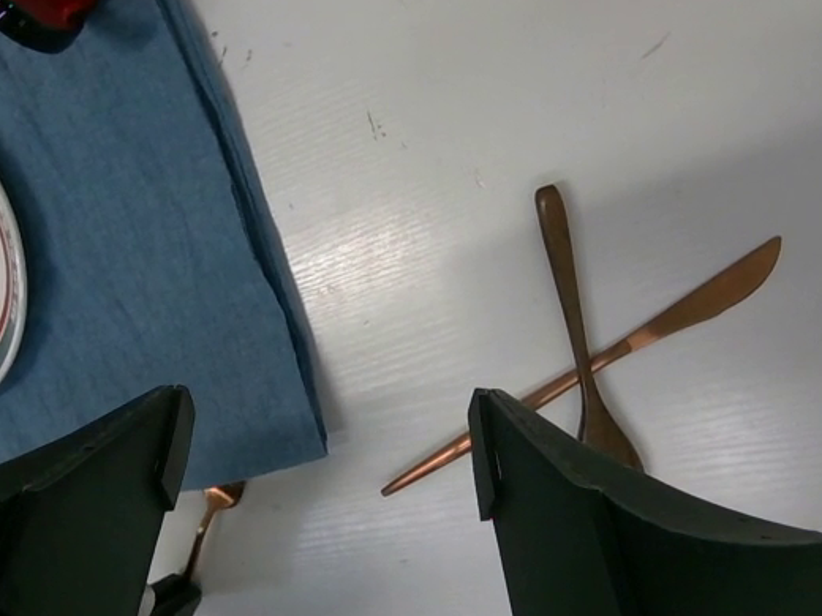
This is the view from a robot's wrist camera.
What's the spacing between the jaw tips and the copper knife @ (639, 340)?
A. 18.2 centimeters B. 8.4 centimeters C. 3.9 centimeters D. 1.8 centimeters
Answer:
A.
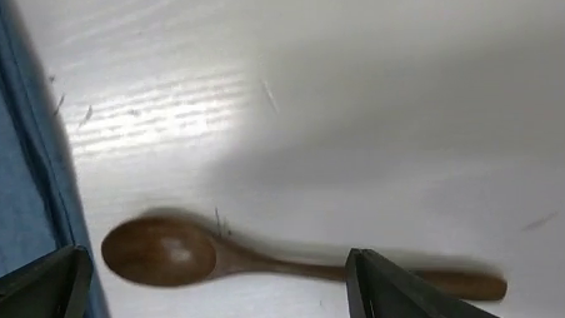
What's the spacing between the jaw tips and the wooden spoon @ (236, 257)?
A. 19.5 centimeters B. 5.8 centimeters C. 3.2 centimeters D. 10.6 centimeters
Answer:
B.
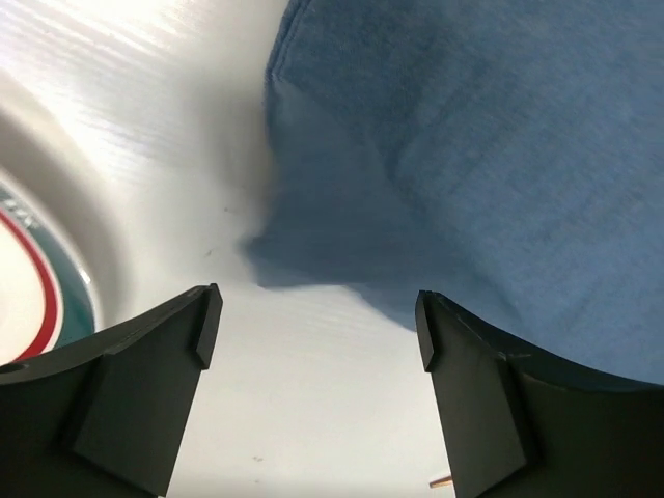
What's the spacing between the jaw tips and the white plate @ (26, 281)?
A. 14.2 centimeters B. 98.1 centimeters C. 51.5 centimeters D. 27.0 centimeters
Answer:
A.
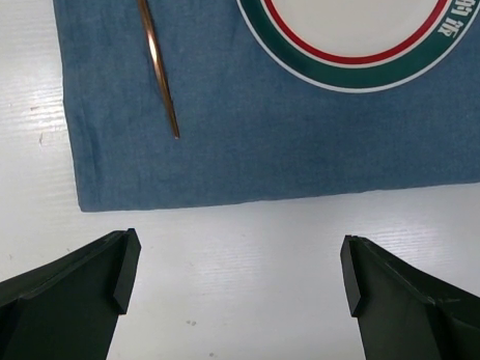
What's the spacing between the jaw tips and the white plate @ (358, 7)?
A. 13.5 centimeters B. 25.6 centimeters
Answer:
B.
